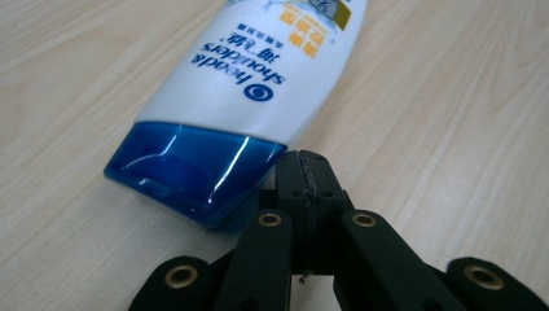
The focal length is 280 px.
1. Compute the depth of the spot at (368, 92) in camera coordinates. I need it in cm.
It's roughly 14.6 cm from the lens.
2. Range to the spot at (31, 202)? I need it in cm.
11.1 cm.
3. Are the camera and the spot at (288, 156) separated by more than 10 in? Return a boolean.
false
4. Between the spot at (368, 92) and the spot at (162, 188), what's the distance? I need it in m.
About 0.110 m, straight-line.
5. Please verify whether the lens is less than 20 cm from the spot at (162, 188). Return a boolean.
true
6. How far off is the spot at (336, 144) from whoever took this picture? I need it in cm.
I'd estimate 13.3 cm.
